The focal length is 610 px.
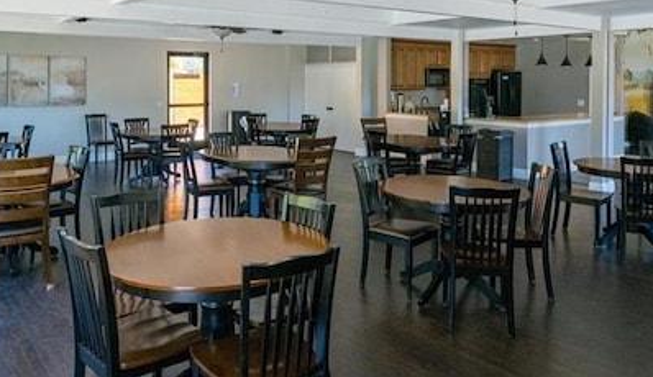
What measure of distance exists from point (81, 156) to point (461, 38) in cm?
680

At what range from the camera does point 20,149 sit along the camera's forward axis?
659cm

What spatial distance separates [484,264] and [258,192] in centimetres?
287

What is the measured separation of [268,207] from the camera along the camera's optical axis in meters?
6.08

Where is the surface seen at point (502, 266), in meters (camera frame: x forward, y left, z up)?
(3.67, -1.03, -0.45)

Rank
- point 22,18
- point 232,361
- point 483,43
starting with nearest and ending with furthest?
point 232,361, point 22,18, point 483,43

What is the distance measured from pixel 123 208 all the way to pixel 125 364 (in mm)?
1295

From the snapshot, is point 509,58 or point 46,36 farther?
point 509,58

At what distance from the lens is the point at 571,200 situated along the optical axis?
18.8 feet

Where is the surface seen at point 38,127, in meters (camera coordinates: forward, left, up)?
(10.41, 5.04, 1.07)

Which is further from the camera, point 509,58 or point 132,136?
point 509,58

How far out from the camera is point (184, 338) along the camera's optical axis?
2502 millimetres

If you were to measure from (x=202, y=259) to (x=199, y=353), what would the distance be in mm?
380

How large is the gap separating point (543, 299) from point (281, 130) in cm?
594

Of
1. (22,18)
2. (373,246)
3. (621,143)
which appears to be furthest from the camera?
(621,143)

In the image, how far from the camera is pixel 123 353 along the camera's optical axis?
7.67 ft

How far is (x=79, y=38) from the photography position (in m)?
10.7

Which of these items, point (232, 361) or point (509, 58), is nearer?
point (232, 361)

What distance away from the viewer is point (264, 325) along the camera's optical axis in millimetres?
2165

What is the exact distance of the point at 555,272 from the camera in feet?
15.8

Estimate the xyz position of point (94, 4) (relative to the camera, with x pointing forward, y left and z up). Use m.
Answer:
(6.63, 2.60, 2.06)

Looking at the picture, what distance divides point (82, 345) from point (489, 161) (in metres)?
7.50

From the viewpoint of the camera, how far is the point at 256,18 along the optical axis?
754 centimetres
